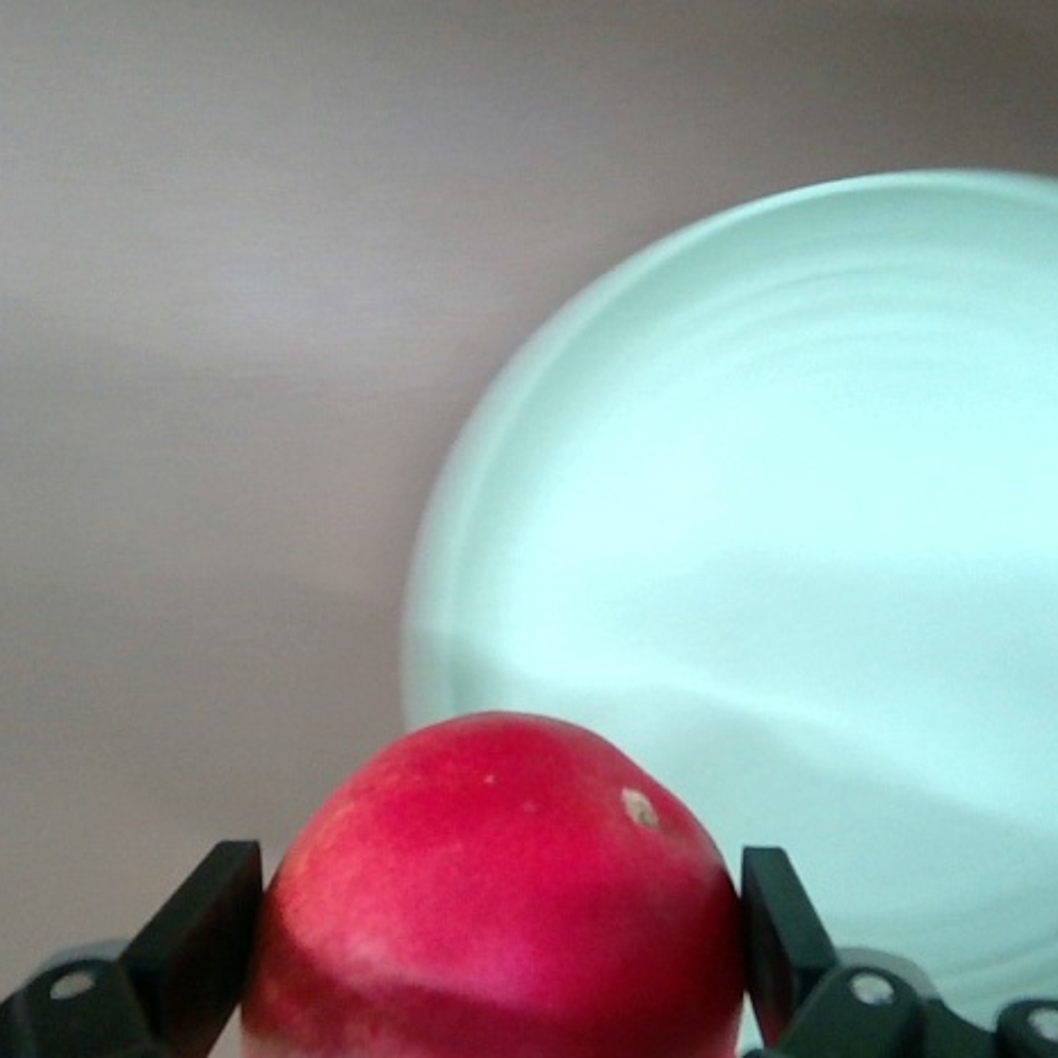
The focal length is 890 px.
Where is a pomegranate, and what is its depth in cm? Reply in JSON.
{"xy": [495, 915], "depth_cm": 12.1}
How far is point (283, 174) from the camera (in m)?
0.24
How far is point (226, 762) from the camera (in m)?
0.26
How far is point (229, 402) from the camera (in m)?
0.25
